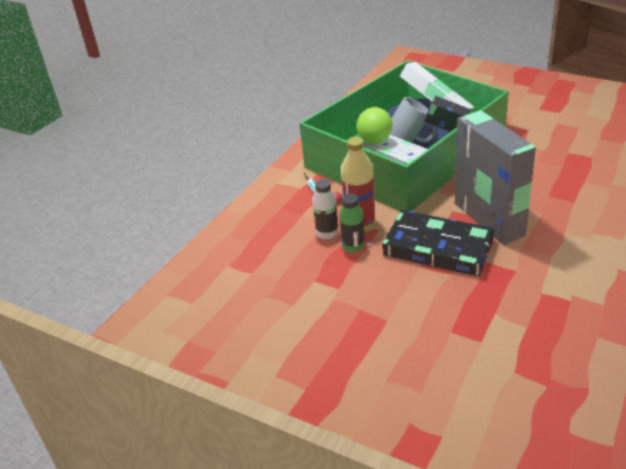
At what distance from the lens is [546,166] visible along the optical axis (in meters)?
1.513

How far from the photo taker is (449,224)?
52.51 inches

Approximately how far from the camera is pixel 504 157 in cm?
120.9

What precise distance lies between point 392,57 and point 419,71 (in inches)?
16.97

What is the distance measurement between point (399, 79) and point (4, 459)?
1.478 meters

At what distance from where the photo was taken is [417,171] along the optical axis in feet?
4.539

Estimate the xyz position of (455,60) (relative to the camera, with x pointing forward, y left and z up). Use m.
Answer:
(1.972, -0.425, 0.518)

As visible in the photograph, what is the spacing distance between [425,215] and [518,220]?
183 mm

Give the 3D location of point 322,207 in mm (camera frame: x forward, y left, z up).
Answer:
(1337, -22, 54)

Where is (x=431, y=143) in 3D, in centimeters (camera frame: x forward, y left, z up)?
(159.7, -28.3, 21.7)

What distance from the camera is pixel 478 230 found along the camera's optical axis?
1312 millimetres

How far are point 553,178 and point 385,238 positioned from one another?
1.451 feet

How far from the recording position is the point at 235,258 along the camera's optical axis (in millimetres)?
1368

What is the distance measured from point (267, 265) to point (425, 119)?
49.8 centimetres

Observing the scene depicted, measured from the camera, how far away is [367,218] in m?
1.374

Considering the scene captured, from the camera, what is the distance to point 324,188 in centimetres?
132.0

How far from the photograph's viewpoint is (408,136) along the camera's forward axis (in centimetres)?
156.1
